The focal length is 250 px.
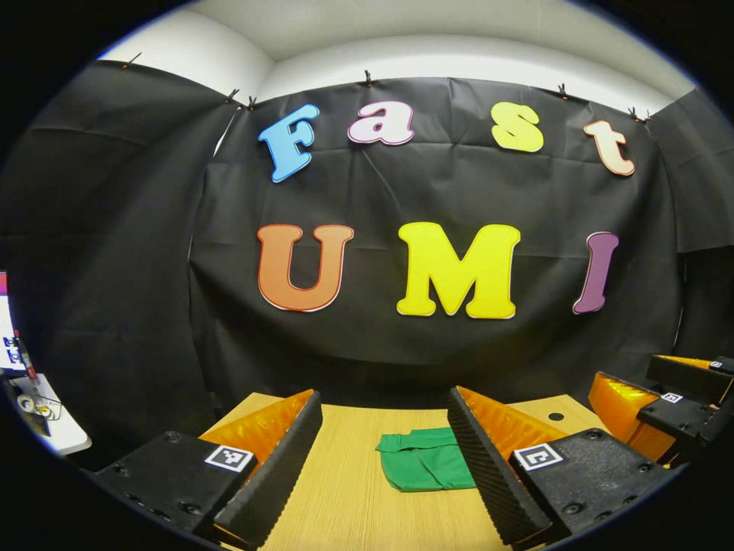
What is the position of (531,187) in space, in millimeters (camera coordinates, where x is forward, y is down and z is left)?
(565, -302, -479)

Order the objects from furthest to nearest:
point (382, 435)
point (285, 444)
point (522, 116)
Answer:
point (522, 116) → point (382, 435) → point (285, 444)

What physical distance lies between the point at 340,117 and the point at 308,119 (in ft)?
0.38

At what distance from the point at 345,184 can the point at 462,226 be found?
0.35 m

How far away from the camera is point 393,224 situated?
0.62m

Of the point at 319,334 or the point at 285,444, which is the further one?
the point at 319,334

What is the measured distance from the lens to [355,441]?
43.9cm

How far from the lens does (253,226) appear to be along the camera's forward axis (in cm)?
67.6

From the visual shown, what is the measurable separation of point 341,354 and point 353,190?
1.679 ft

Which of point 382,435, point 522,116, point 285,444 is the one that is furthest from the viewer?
point 522,116

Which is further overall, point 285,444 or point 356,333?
point 356,333

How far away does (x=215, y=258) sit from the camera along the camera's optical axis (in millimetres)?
671

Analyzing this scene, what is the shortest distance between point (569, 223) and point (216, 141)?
124.3 cm

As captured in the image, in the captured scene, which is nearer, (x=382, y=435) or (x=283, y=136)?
(x=382, y=435)

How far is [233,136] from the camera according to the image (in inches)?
26.24

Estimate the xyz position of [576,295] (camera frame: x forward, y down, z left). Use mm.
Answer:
(529, 64, -620)

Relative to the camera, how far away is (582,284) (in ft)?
1.72

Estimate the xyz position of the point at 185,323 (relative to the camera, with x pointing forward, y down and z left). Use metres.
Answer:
(0.645, 0.176, 0.617)

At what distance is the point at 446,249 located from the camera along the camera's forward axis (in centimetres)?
60.0

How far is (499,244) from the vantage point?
57.7 centimetres

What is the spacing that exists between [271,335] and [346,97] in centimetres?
93.1

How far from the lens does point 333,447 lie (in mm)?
412

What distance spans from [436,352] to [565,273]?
461 mm
